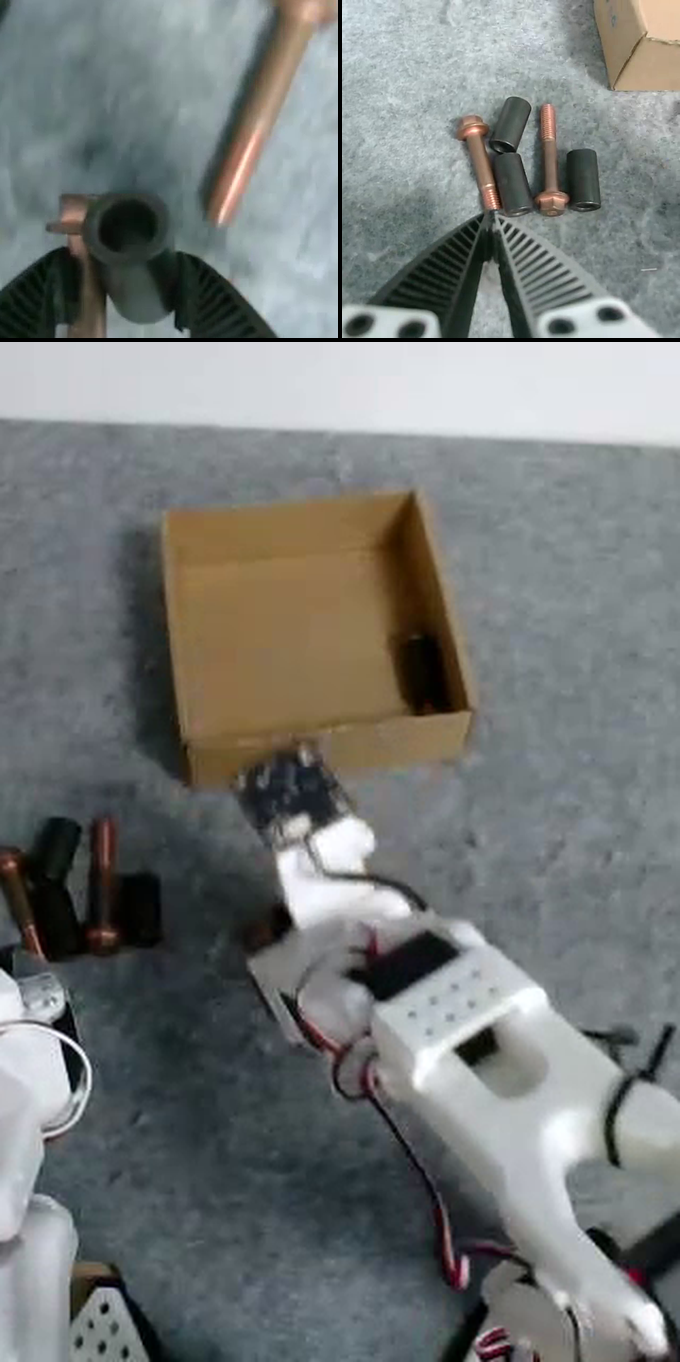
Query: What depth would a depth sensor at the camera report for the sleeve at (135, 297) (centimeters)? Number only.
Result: 10.5
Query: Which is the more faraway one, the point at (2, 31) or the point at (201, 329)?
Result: point at (2, 31)
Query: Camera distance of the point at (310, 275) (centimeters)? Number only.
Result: 14.0
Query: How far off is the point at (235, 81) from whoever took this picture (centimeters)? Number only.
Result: 14.4
